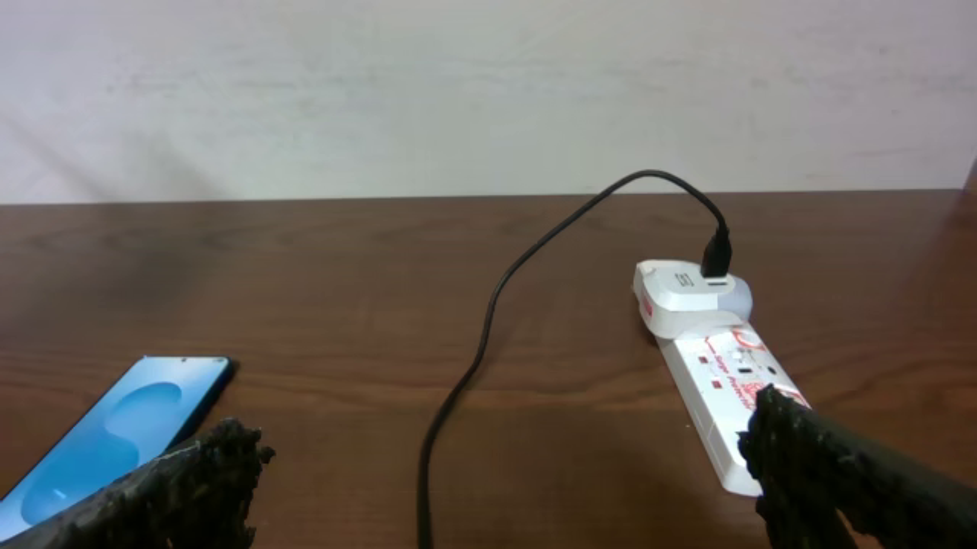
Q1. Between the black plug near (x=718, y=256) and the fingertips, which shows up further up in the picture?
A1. the black plug near (x=718, y=256)

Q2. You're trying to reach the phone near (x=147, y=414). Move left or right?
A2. left

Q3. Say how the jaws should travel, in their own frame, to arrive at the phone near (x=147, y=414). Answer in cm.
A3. left 21.4 centimetres; down 13.9 centimetres; forward 17.2 centimetres

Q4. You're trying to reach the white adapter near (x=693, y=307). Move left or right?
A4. right

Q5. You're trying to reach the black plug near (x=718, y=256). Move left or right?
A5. right

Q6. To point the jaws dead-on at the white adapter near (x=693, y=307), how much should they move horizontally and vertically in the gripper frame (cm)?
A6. right 13.5 centimetres; down 8.3 centimetres

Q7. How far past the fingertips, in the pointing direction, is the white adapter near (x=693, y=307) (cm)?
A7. 21.3 centimetres

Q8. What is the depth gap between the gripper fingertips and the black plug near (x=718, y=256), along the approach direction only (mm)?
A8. 234 millimetres

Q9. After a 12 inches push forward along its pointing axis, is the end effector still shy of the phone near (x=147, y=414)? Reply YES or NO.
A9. NO

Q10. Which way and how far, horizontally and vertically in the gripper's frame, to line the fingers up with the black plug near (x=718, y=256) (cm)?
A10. right 15.5 centimetres; down 5.6 centimetres

